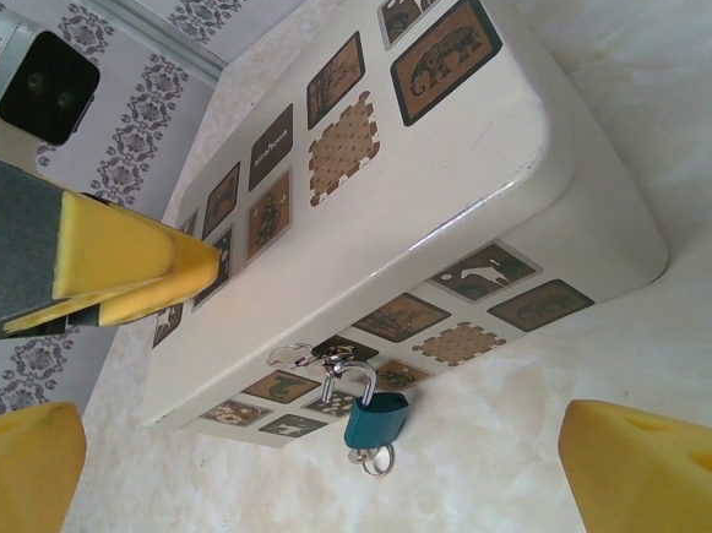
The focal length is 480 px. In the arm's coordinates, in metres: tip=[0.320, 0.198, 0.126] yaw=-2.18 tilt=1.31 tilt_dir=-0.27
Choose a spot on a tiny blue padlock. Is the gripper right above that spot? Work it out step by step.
Tiny blue padlock: pixel (375, 423)
Spot straight below the gripper: (605, 505)
Offset right in the picture ≈ -0.076 m
Offset up in the picture ≈ 0.042 m
Picture right, in the arm's axes = (cos(yaw), sin(yaw)) = (cos(-2.18), sin(-2.18)) = (-0.572, -0.820)
Picture up, in the arm's axes = (-sin(yaw), cos(yaw)) = (0.820, -0.572)
Move = offset right × picture right + offset up × picture up = -0.076 × (-0.572, -0.820) + 0.042 × (0.820, -0.572) = (0.078, 0.038) m
Target = tip + move = (0.320, 0.198) + (0.078, 0.038) = (0.398, 0.236) m
Distance to move = √(0.078² + 0.038²) = 0.087 m
Lined up (within 0.02 m)? 0.087 ≥ 0.02, so no
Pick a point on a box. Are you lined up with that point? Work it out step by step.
Box: pixel (422, 201)
Spot straight below the gripper: (605, 505)
Offset right in the picture ≈ 0.013 m (measured in the arm's xy plane; from this camera angle, the point appears left of the landing spot)
Offset up in the picture ≈ 0.069 m
Picture right, in the arm's axes = (cos(yaw), sin(yaw)) = (cos(-2.18), sin(-2.18)) = (-0.572, -0.820)
Picture up, in the arm's axes = (-sin(yaw), cos(yaw)) = (0.820, -0.572)
Move = offset right × picture right + offset up × picture up = 0.013 × (-0.572, -0.820) + 0.069 × (0.820, -0.572) = (0.049, -0.050) m
Target = tip + move = (0.320, 0.198) + (0.049, -0.050) = (0.369, 0.148) m
Distance to move = √(0.049² + (-0.050)²) = 0.070 m
Lined up (within 0.02 m)? 0.070 ≥ 0.02, so no
